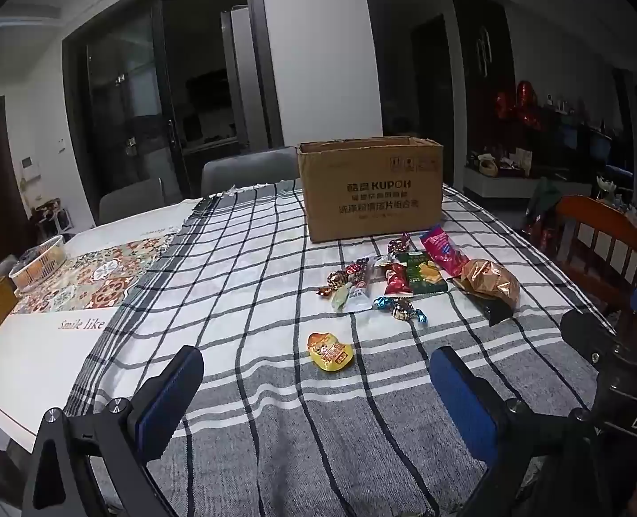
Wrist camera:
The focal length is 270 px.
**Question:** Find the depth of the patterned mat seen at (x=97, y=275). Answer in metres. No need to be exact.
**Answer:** 0.48

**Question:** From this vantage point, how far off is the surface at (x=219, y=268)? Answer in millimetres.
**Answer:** 428

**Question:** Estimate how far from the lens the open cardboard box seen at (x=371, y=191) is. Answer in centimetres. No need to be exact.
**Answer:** 42

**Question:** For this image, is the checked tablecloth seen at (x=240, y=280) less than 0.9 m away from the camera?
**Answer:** yes

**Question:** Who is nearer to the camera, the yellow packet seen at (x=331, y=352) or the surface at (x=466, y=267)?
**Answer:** yellow packet seen at (x=331, y=352)

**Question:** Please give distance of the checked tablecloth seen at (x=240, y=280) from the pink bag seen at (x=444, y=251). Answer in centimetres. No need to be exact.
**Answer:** 30

